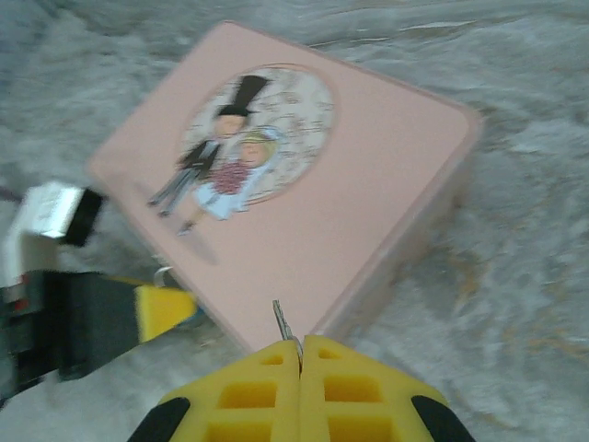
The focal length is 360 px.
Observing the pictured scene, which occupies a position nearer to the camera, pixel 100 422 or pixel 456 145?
pixel 456 145

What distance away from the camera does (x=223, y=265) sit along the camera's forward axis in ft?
0.681

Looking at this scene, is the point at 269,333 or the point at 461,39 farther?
the point at 461,39

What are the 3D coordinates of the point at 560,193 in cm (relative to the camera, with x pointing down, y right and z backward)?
(-1.9, 18.1, -24.4)

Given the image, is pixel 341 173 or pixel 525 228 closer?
pixel 341 173

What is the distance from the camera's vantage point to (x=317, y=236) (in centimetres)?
19.5

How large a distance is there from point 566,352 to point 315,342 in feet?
0.657

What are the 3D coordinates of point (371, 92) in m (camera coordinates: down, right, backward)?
(-0.080, 0.047, -0.222)

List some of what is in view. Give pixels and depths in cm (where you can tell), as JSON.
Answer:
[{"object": "pink tin", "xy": [368, 184], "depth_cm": 19.7}, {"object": "key", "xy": [282, 324]}]

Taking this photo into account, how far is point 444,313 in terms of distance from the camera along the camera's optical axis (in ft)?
0.779

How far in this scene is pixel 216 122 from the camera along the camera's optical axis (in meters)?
0.257

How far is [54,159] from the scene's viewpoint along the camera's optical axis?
46.1 cm

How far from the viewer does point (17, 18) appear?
65.3 cm

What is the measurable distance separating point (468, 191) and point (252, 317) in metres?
0.184

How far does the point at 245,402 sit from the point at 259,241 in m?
0.136

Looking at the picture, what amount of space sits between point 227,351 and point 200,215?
0.115 metres

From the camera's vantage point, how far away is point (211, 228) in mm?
221

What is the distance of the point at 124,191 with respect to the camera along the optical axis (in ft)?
0.859
